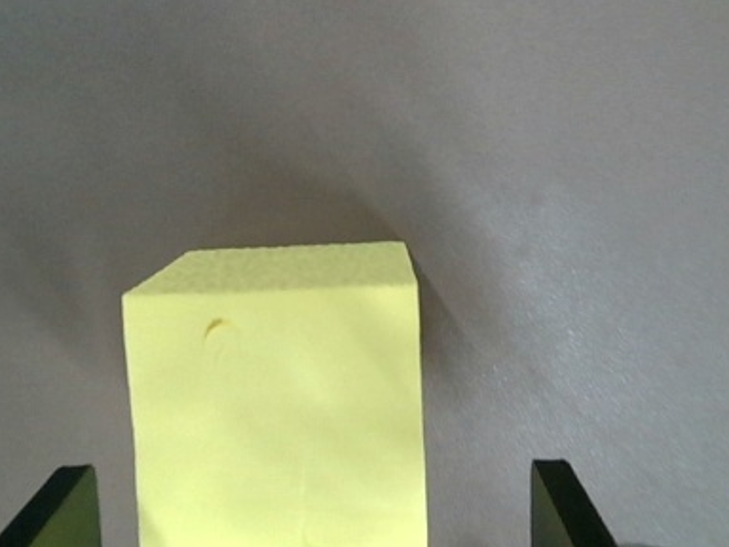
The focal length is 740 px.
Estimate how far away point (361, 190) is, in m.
0.201
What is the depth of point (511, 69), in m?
0.197
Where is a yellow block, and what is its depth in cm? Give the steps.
Position in the image: (272, 358)
Edge pixels: (133, 421), (420, 409)
Size in pixels = √((420 - 133)² + (421 - 409)²) = 287 px
True size ≈ 5.9 cm
Depth = focal length · true size / size in pixels = 740 · 5.9 / 287 = 15.2 cm
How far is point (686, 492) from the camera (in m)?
0.209
